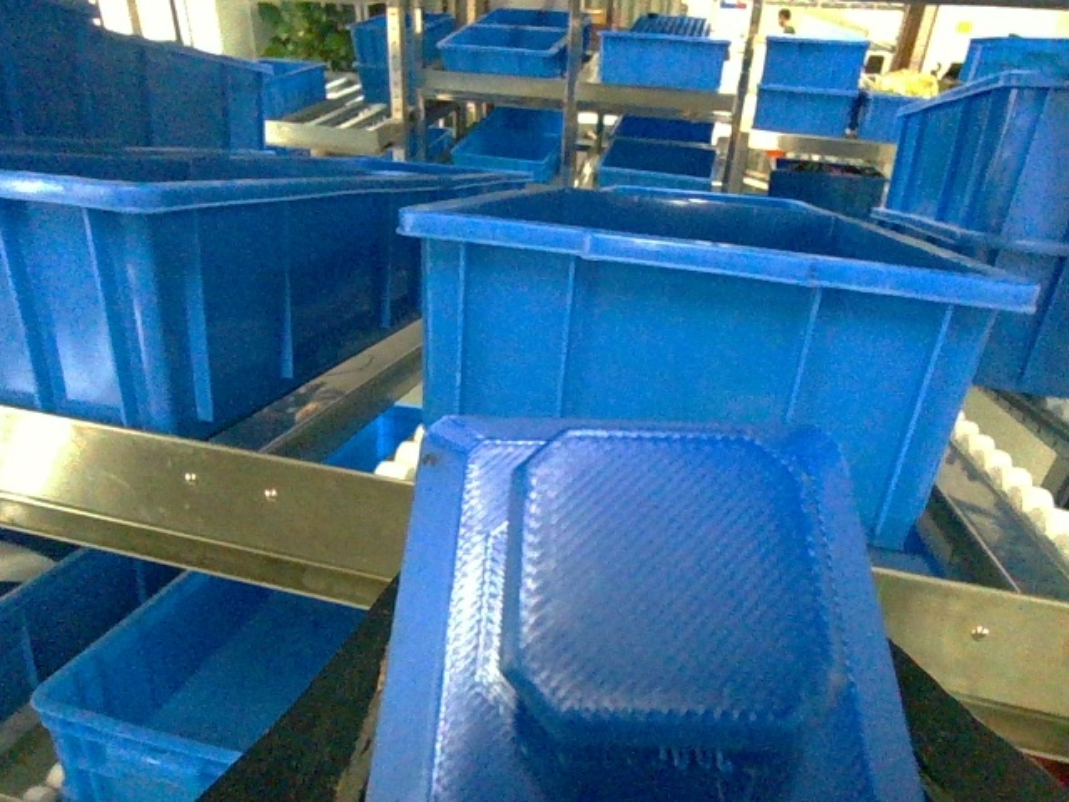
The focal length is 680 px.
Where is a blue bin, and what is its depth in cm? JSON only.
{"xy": [714, 308], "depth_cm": 37.9}
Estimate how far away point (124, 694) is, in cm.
69.9
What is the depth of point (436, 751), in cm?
6.0
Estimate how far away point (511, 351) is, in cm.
41.7
